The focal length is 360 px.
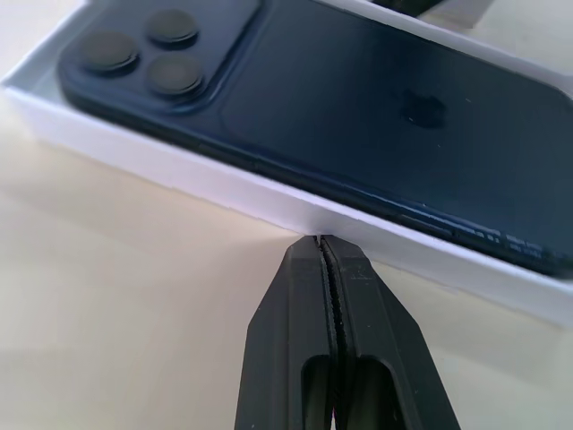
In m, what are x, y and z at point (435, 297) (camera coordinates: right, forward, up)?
(0.044, 0.103, -0.024)

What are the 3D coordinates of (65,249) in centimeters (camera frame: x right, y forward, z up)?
(-5.9, 9.4, -0.9)

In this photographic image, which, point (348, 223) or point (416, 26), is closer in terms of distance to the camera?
point (348, 223)

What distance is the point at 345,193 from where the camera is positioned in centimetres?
8.6

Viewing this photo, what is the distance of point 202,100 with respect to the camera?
3.57 inches

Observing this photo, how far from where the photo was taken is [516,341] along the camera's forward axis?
103 millimetres

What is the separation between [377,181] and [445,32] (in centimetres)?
8.2

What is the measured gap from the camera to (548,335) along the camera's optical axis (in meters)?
0.106

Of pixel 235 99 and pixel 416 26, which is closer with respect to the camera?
pixel 235 99

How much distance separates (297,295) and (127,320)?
5.0 centimetres

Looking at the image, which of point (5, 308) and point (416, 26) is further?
point (416, 26)

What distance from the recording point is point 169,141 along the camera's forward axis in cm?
8.9

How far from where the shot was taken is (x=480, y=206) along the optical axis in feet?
0.294

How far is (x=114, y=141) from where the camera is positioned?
0.308 ft

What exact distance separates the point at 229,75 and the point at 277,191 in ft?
0.118

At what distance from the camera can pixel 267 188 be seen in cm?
8.8

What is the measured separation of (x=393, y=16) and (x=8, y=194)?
13.6 cm

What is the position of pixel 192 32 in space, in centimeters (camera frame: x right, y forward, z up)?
(-2.6, 9.8, 5.1)

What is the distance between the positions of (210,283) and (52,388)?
0.044m

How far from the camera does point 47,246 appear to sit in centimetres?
9.3

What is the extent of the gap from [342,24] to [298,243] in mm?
78
